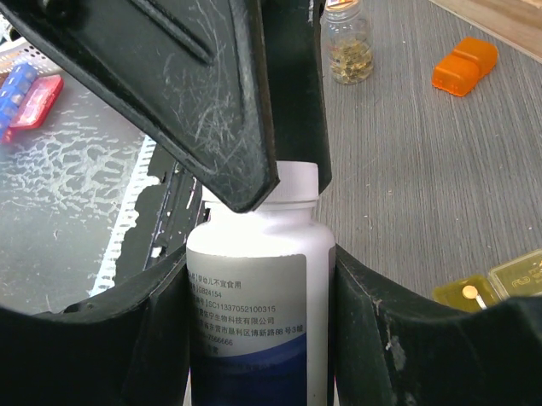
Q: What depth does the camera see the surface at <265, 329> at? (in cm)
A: The camera is 9.3 cm from the surface at <265, 329>.
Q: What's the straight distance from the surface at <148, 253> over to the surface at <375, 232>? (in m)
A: Looks like 0.249 m.
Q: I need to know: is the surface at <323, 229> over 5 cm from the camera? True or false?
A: True.
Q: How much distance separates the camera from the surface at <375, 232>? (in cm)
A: About 31.3 cm.
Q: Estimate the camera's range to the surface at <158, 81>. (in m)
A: Maybe 0.082 m.
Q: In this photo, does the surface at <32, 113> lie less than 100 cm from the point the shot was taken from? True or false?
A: True.
